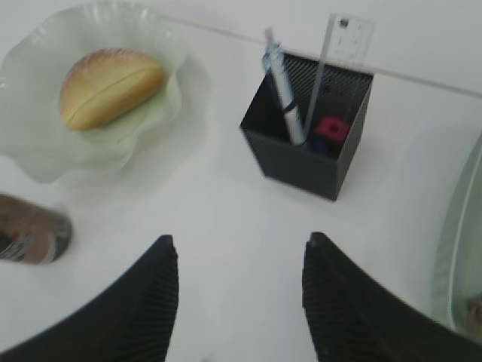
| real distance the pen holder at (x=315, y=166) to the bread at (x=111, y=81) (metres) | 0.22 |
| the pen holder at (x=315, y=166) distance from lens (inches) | 10 |
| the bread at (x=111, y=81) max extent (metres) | 0.11 |
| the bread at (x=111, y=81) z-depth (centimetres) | 37 |
